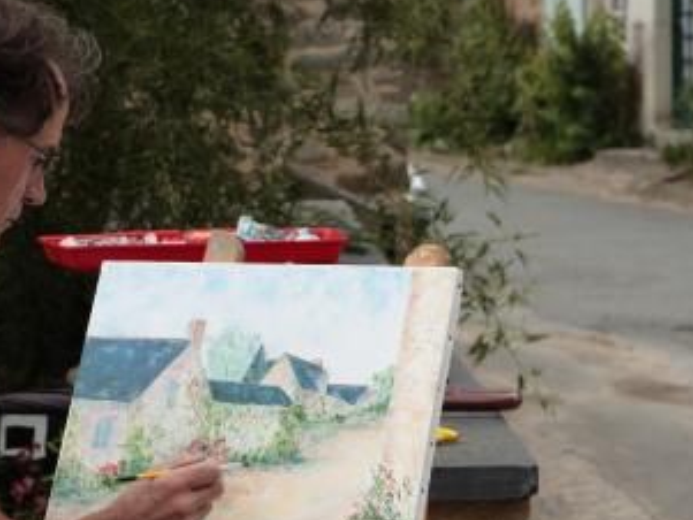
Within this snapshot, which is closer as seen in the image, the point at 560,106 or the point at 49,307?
the point at 49,307

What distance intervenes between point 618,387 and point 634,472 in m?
1.77

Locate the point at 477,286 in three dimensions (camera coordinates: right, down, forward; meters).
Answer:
(0.40, 0.08, 6.58)

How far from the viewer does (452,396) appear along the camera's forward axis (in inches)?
181

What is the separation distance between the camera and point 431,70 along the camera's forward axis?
7152 millimetres

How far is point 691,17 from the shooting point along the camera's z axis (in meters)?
21.9

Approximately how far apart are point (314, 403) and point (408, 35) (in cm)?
338

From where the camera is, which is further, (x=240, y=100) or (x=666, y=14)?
(x=666, y=14)

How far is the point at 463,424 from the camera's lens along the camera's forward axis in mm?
4927

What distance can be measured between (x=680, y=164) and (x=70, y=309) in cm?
1409

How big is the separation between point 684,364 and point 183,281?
23.9 ft

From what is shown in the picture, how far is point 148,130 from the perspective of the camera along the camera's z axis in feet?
20.1

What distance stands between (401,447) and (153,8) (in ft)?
10.0

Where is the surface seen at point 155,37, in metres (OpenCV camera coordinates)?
(-0.55, -0.63, 6.07)

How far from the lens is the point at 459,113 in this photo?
6874 millimetres

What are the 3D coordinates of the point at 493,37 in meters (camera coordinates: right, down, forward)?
(1.56, -2.35, 22.55)

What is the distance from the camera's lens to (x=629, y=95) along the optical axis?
71.8ft

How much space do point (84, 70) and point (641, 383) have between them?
7771 mm

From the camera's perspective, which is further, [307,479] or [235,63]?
[235,63]

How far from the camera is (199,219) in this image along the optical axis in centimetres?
621

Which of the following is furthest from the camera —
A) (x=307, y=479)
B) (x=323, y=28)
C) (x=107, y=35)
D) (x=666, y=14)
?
(x=666, y=14)

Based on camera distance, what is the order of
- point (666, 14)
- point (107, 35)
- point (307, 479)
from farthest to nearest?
point (666, 14), point (107, 35), point (307, 479)

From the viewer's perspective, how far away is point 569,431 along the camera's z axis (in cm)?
920
